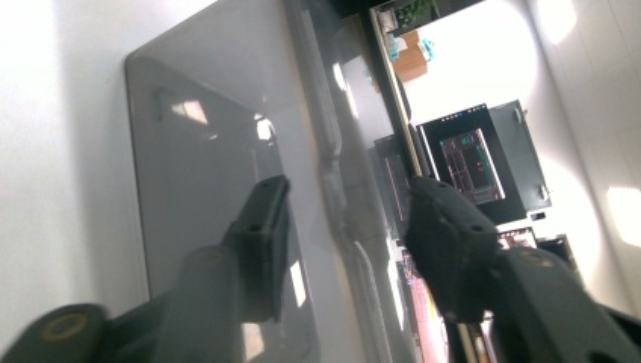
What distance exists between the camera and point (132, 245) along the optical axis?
14.7 centimetres

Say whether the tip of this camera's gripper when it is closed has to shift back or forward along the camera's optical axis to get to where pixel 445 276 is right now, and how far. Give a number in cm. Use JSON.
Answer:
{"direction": "back", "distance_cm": 3.7}

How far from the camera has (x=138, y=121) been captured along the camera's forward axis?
0.162m

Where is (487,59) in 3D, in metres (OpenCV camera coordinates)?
(1.988, -1.435, 3.869)

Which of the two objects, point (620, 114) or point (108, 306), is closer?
point (108, 306)

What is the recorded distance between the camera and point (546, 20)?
3574 mm

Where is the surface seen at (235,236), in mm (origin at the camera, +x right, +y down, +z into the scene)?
(-18, 12, 72)

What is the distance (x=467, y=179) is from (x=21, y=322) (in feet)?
5.716

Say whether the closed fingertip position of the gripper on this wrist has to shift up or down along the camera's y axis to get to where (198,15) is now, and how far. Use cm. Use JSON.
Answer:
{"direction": "up", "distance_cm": 8.6}

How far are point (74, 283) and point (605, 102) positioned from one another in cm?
414.0

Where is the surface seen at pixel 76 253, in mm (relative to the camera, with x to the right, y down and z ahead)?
(-94, 28, 125)

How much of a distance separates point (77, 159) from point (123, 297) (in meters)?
0.060

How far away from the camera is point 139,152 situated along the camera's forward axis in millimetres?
160

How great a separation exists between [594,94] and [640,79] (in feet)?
1.657

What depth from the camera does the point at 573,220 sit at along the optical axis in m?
3.614

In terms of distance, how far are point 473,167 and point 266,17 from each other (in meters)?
1.689

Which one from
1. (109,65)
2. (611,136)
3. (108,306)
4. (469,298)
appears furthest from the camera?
(611,136)

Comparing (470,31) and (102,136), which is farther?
(470,31)

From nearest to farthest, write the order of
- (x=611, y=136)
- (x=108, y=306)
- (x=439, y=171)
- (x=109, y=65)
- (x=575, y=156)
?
1. (x=108, y=306)
2. (x=109, y=65)
3. (x=439, y=171)
4. (x=611, y=136)
5. (x=575, y=156)

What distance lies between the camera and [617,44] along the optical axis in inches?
109.59

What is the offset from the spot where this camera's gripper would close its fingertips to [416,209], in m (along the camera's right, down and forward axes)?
(0.017, 0.001, -0.023)

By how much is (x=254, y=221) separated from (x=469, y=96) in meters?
4.365

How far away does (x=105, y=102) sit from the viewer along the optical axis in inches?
6.09

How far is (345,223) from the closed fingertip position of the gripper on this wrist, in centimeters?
0.9

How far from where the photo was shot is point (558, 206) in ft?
11.996

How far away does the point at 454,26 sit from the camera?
3.994 meters
